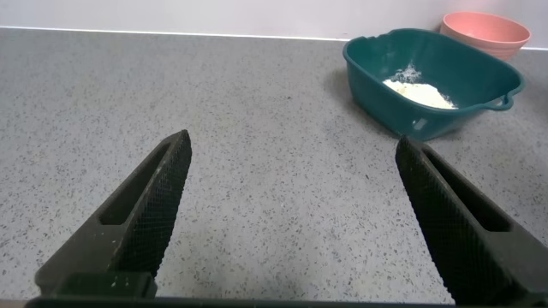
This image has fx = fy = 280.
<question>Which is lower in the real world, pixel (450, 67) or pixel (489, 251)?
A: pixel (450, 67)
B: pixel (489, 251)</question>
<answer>A</answer>
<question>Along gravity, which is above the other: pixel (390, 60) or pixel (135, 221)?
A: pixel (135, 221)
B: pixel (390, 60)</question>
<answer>A</answer>
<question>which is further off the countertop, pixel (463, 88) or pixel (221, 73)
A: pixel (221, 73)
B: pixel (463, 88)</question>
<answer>B</answer>
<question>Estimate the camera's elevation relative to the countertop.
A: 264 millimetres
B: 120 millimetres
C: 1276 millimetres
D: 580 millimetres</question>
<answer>A</answer>
